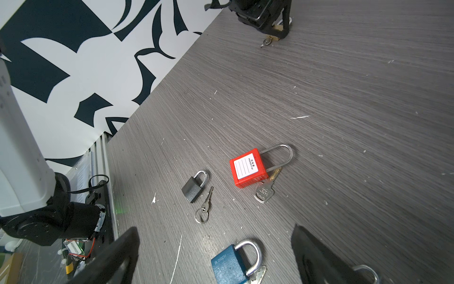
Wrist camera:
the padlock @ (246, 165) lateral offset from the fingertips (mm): right 44
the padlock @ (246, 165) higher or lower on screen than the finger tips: higher
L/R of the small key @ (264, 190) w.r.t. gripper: right
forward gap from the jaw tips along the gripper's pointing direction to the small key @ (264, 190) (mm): 104
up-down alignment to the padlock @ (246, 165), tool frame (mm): down 39
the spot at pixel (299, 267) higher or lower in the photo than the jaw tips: lower
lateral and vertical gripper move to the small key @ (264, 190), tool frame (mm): right 66; down 64
